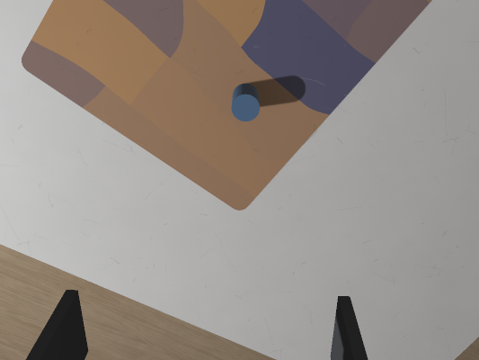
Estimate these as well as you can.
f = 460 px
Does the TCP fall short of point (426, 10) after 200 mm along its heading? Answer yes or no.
Yes.
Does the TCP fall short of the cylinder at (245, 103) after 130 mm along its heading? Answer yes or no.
Yes.
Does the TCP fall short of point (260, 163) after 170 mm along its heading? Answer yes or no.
Yes.
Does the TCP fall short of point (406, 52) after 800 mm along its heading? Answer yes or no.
No.
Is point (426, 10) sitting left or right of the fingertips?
right
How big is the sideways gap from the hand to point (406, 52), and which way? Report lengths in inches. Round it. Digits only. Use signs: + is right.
6
